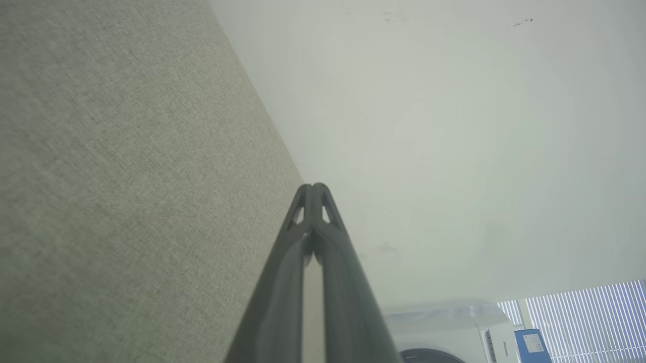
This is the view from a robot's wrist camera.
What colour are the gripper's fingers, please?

Dark grey

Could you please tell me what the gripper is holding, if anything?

Nothing

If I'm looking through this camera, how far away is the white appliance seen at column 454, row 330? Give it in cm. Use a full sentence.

The white appliance seen at column 454, row 330 is at a depth of 105.0 centimetres.

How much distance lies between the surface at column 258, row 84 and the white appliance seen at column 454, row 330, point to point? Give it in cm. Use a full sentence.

The segment joining the surface at column 258, row 84 and the white appliance seen at column 454, row 330 has a length of 124.8 centimetres.

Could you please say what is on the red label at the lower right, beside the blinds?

The label there is blue, not red.

